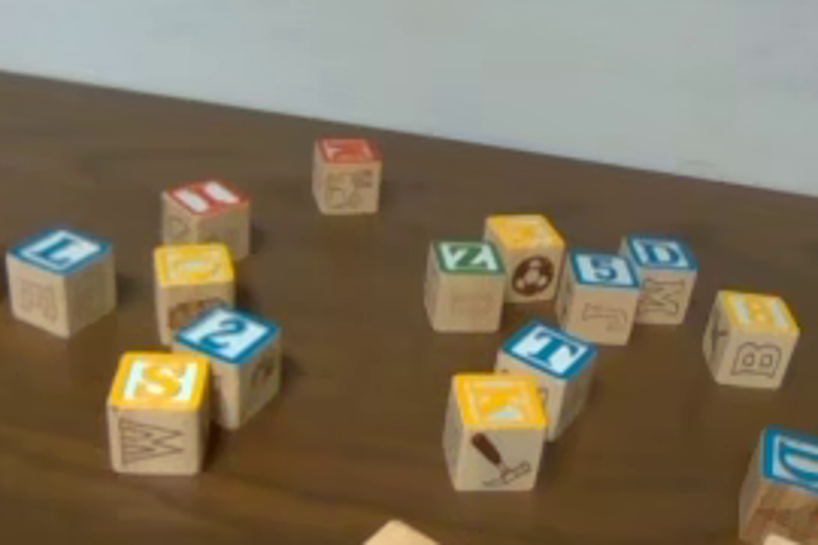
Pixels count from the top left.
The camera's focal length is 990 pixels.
> Determine whether the skewed yellow cube at pixel (156,410) is wider than 6cm. Answer yes or no.
no
> How far away from the viewer does the skewed yellow cube at pixel (156,410) sit, in centimeters? Tell me briefly.
That's 32.2cm.
